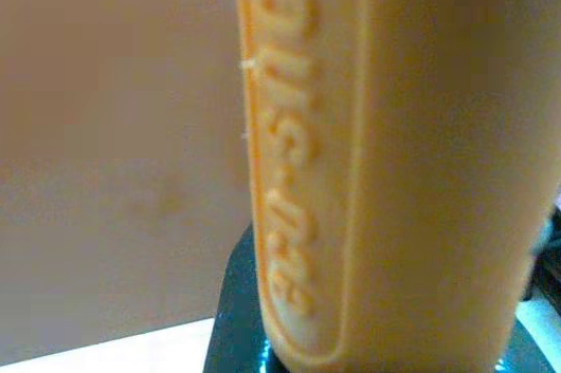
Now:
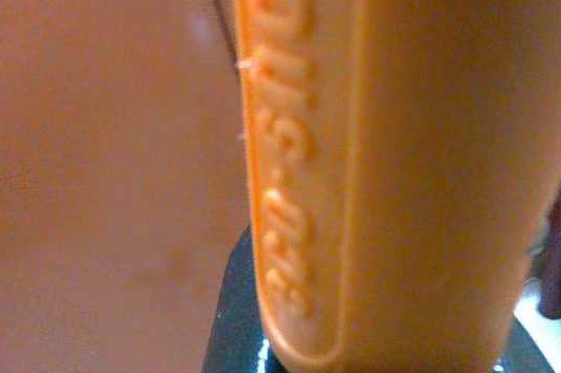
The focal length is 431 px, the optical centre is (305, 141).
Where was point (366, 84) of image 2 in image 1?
moved
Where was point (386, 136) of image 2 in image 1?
moved
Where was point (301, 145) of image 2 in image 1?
moved
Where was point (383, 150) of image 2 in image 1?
moved
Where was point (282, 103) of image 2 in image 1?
moved
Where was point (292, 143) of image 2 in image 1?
moved
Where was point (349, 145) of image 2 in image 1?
moved
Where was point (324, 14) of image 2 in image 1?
moved
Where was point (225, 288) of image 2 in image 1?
on the gripper
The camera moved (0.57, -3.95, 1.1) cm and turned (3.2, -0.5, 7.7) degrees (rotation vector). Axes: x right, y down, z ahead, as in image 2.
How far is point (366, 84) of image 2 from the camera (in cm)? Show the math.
Same point in image 1: it moved, so can't triangulate
Depth ~ 4.6 cm
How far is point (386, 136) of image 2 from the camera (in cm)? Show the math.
Same point in image 1: it moved, so can't triangulate
Depth ~ 4.8 cm
